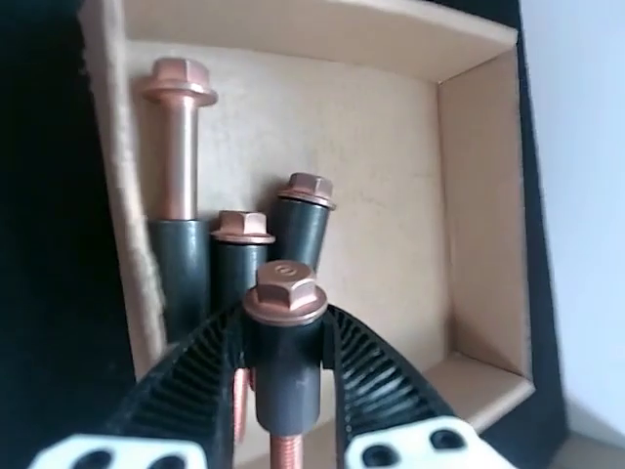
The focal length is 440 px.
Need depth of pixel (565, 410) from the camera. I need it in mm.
I'd say 348 mm.
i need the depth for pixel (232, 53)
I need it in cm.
About 16.1 cm from the camera.
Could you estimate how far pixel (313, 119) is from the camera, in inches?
Around 7.3 in.
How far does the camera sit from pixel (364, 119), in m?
Looks like 0.202 m.
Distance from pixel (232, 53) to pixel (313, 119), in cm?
approx 4.2 cm
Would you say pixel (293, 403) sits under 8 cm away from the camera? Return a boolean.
false
